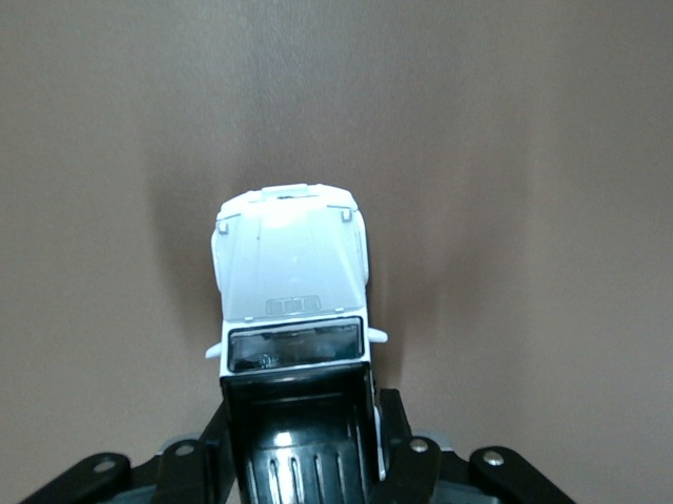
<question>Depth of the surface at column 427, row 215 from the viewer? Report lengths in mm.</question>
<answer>Maybe 158 millimetres.</answer>
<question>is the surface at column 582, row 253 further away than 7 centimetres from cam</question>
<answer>yes</answer>
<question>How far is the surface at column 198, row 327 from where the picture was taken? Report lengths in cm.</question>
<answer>Depth: 16.0 centimetres.</answer>
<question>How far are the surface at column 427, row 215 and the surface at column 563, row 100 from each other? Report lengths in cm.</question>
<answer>Close to 6.8 centimetres.</answer>
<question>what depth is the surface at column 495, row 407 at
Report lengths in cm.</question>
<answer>I'd estimate 17.4 centimetres.</answer>
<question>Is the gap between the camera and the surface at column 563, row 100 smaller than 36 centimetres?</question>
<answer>yes</answer>
